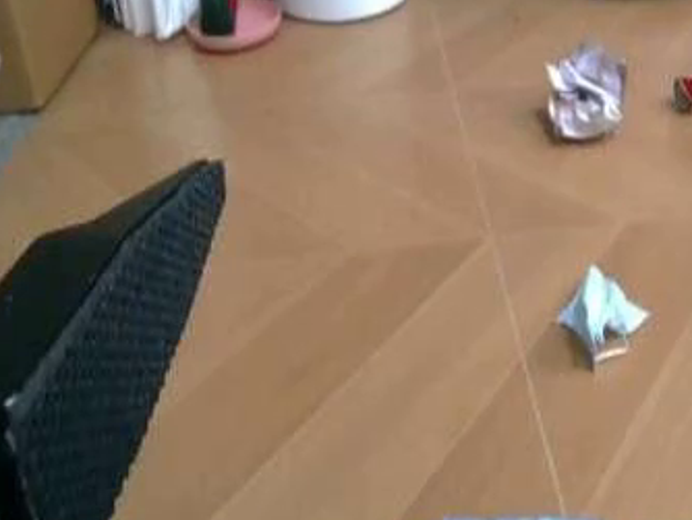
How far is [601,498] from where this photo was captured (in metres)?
0.654

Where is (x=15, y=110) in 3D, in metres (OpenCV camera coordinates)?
(-0.616, -0.214, 1.330)

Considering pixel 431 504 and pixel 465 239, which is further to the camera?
pixel 465 239

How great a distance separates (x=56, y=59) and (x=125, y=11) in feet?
0.679

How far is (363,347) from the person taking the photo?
833 millimetres

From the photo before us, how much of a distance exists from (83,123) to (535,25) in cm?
94.4

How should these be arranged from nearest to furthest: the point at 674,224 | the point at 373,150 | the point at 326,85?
the point at 674,224 → the point at 373,150 → the point at 326,85

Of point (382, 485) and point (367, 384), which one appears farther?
point (367, 384)

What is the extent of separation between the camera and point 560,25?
4.713 feet

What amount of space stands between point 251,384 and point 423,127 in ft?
1.738

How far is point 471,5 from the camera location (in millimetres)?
1567

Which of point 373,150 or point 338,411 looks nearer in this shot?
point 338,411

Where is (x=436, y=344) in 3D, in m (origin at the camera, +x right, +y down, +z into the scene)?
(0.111, 0.077, 0.819)

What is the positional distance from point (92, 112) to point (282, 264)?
57.5cm

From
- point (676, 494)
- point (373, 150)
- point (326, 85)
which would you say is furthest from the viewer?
point (326, 85)

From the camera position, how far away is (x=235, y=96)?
132.0 cm

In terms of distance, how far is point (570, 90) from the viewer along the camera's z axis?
43.31 inches

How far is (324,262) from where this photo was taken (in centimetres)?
94.9

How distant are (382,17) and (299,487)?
1043 millimetres

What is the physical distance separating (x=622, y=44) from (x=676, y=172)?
1.402 ft

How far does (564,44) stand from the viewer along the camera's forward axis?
1377 mm

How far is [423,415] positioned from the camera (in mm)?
750

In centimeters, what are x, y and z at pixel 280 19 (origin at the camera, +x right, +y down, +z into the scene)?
(-15.1, -42.5, 157.7)
